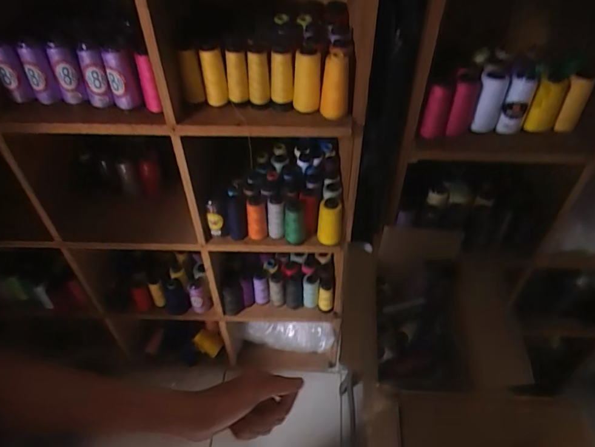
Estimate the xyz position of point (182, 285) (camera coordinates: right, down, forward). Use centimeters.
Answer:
(-31.8, 16.9, 114.6)

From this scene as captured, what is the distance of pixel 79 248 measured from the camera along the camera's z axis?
3.322 feet

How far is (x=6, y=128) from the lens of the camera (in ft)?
2.465

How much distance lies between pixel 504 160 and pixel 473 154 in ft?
0.188

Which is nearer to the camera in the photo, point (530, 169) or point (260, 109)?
point (260, 109)

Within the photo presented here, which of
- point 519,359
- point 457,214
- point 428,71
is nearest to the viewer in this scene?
point 428,71

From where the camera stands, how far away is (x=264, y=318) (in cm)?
121.2

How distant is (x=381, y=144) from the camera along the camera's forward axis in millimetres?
853

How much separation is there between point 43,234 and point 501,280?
1.019 m

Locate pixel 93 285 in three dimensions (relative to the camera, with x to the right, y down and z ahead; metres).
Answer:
(-0.540, 0.163, 1.099)

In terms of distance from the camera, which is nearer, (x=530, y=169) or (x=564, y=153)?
(x=564, y=153)

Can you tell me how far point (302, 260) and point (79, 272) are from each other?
58.9 cm

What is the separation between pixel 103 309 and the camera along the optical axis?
4.017 ft

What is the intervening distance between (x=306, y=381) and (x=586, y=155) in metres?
1.126

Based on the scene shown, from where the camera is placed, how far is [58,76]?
0.743 metres

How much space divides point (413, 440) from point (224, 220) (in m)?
0.597

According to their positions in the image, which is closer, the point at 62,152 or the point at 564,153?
the point at 564,153

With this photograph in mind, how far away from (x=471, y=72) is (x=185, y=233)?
0.678 metres

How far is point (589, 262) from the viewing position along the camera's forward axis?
0.950m

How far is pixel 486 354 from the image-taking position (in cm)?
83.8

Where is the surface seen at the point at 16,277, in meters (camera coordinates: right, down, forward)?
(-0.780, 0.151, 1.152)

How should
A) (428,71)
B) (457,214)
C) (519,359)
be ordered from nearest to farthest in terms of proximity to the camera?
(428,71) < (519,359) < (457,214)

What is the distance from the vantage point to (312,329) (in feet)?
4.268
